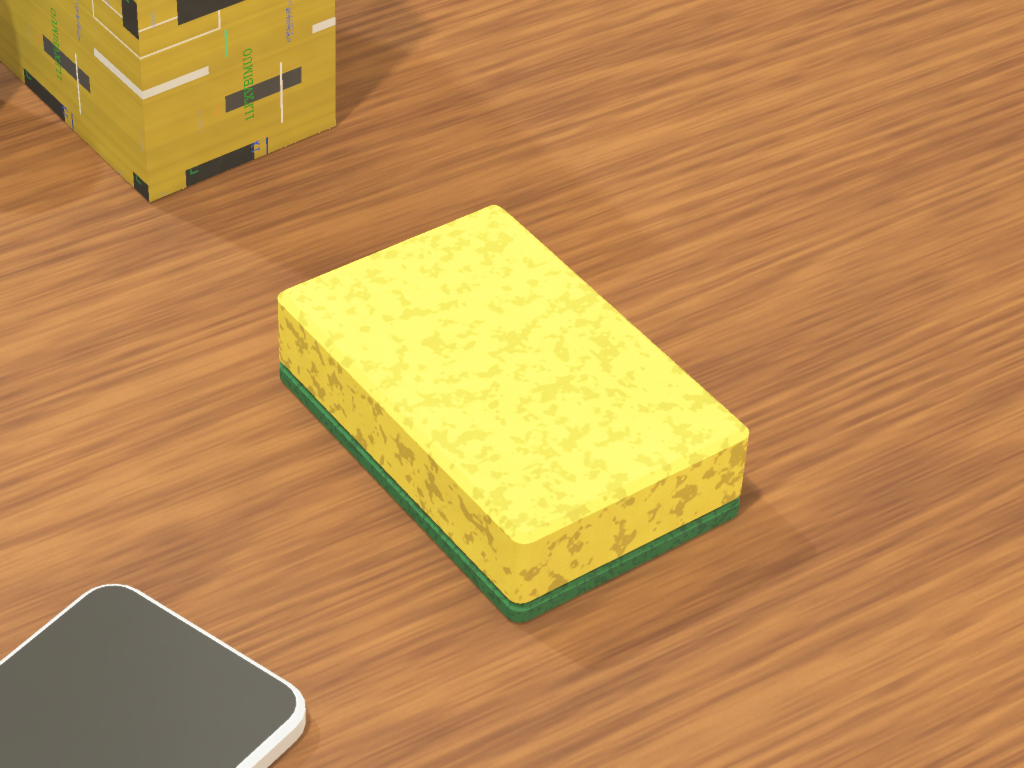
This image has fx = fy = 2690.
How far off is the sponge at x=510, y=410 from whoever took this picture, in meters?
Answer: 0.685
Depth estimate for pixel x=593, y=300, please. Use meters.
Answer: 0.719
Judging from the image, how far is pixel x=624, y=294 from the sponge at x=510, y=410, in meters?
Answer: 0.096
